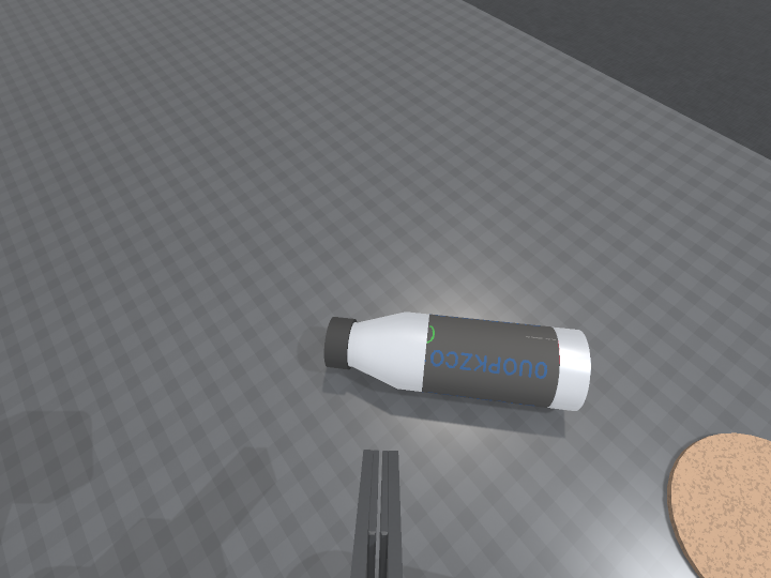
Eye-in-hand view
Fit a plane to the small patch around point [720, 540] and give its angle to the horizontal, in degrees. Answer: 0
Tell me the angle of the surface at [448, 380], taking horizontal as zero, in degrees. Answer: 59
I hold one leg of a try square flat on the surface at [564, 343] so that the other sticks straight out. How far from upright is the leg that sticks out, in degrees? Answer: 15
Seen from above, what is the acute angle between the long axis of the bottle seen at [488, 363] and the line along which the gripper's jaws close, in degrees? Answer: 6
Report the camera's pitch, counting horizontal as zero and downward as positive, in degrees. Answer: 59
